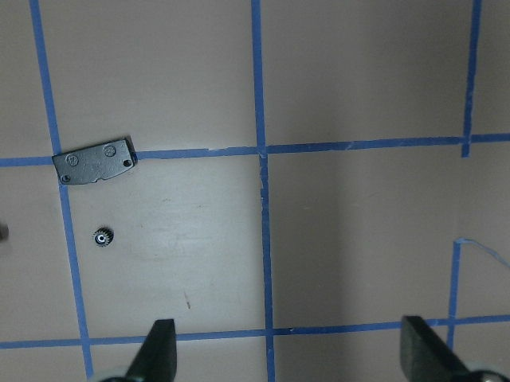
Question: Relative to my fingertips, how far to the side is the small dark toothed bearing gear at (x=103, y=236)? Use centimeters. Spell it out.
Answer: left: twenty centimetres

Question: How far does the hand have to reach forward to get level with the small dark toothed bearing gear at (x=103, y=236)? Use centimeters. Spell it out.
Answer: twenty-eight centimetres

